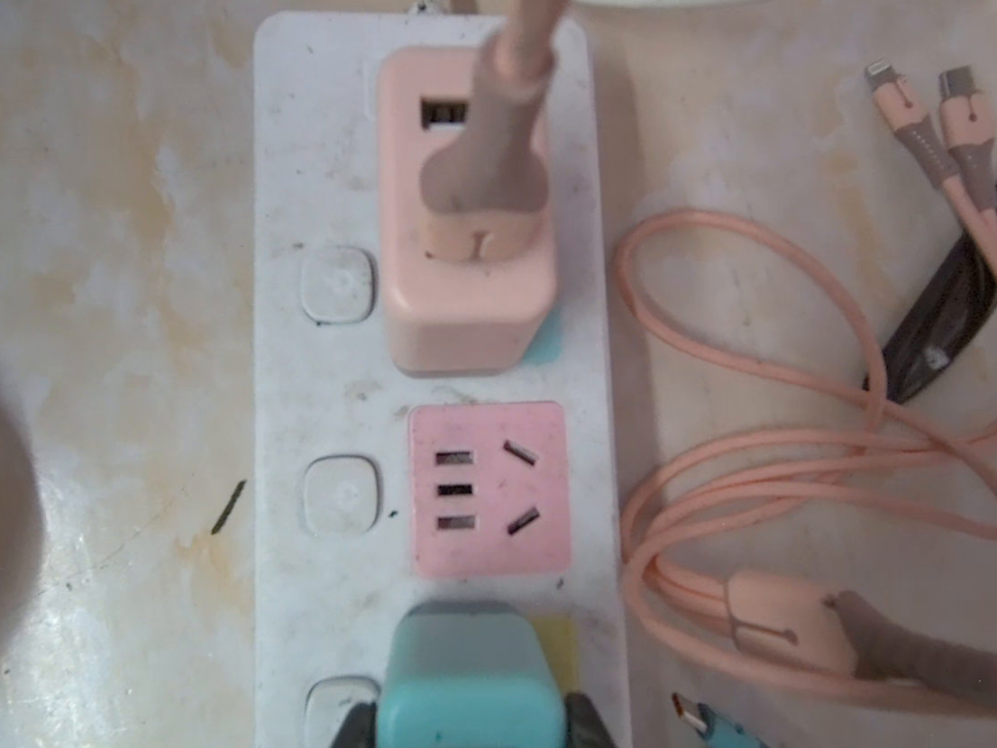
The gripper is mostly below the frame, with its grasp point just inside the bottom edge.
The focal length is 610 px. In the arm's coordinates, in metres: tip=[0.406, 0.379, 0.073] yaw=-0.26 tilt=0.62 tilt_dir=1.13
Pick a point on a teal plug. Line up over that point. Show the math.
Teal plug: pixel (468, 715)
Where the gripper would land: (477, 737)
Gap right in the image: about -0.003 m
Gap up in the image: about 0.008 m
Image right, in the arm's axes = (cos(yaw), sin(yaw)) = (cos(-0.26), sin(-0.26)) = (0.966, -0.257)
Image up, in the arm's axes = (-sin(yaw), cos(yaw)) = (0.257, 0.966)
Move = gap right * image right + gap up * image up = -0.003 * (0.966, -0.257) + 0.008 * (0.257, 0.966) = (-0.001, 0.008) m
Target = tip + move = (0.406, 0.379) + (-0.001, 0.008) = (0.405, 0.387) m
Distance to move = sqrt((-0.001)^2 + 0.008^2) = 0.008 m
Lined up before moving (within 0.02 m)? 0.008 < 0.02, so yes
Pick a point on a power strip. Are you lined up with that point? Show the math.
Power strip: pixel (342, 425)
Where the gripper would land: (477, 737)
Gap right in the image: about -0.025 m
Gap up in the image: about 0.048 m
Image right, in the arm's axes = (cos(yaw), sin(yaw)) = (cos(-0.26), sin(-0.26)) = (0.966, -0.257)
Image up, in the arm's axes = (-sin(yaw), cos(yaw)) = (0.257, 0.966)
Move = gap right * image right + gap up * image up = -0.025 * (0.966, -0.257) + 0.048 * (0.257, 0.966) = (-0.012, 0.053) m
Target = tip + move = (0.406, 0.379) + (-0.012, 0.053) = (0.394, 0.432) m
Distance to move = sqrt((-0.012)^2 + 0.053^2) = 0.054 m
Lined up (within 0.02 m)? 0.054 >= 0.02, so no
